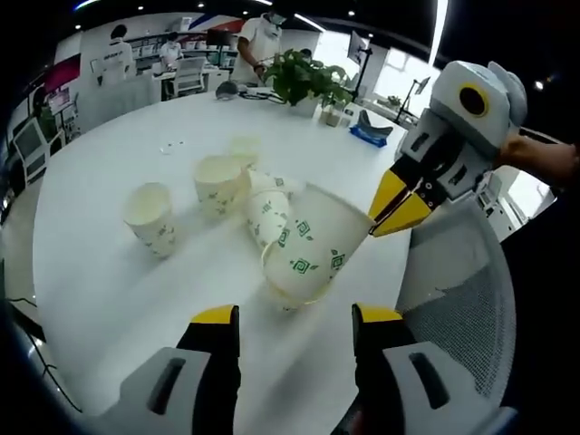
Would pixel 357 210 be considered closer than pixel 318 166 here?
Yes

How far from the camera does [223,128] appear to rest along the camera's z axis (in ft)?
1.746

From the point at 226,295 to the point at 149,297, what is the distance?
0.106 meters

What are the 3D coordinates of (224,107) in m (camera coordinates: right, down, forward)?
(-0.301, -0.473, 0.691)

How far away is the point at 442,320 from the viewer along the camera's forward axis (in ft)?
0.709

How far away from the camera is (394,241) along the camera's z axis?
0.348m

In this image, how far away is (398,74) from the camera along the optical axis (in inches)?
135.71

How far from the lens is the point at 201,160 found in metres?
0.254

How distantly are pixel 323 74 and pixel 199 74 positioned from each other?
2.553 metres

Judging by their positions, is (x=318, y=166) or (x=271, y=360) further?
(x=318, y=166)

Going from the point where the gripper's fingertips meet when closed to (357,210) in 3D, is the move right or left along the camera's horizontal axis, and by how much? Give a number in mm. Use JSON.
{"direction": "right", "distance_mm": 46}

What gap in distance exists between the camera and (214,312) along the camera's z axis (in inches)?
3.61

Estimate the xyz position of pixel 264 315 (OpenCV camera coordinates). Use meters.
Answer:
(-0.036, 0.118, 0.206)

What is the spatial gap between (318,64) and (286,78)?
14.7cm

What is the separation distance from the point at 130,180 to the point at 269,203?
0.326 metres

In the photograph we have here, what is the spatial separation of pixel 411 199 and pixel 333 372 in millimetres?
207

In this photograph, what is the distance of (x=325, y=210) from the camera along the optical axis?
13.0 centimetres

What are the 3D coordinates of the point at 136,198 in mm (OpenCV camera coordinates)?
(-191, -22, 174)

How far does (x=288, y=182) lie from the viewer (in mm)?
306

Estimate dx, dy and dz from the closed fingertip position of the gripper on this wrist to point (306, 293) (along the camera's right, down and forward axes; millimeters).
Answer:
(13, 11, 22)

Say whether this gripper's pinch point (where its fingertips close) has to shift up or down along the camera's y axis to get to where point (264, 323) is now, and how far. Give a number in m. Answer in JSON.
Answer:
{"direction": "down", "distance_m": 0.075}

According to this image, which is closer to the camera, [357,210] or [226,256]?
[357,210]

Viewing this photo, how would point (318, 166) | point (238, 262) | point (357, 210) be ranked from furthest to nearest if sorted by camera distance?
point (318, 166)
point (238, 262)
point (357, 210)

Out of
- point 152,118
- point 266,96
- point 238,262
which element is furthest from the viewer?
point 266,96

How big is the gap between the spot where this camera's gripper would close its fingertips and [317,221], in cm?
5.2

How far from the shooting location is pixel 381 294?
258 millimetres

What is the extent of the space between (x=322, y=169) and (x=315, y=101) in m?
0.474
